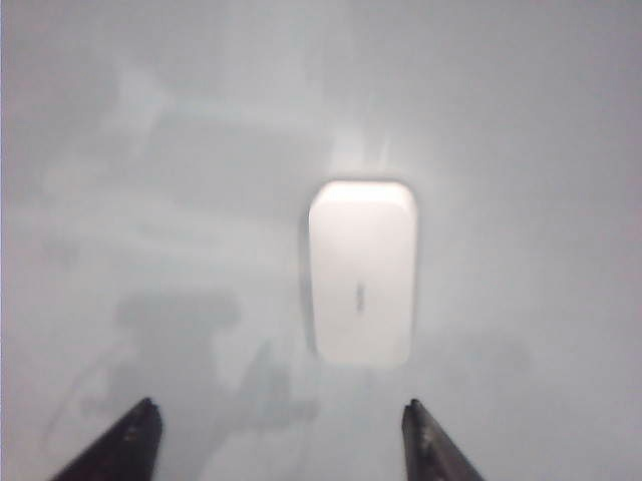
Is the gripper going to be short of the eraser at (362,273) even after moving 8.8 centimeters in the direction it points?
Yes.
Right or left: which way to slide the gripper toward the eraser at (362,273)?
right
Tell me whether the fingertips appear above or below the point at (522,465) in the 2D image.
Above.
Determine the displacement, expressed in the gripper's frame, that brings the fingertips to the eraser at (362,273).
2.7 centimeters to the right / 7.8 centimeters down / 16.0 centimeters forward.
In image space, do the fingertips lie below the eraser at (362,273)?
Yes.
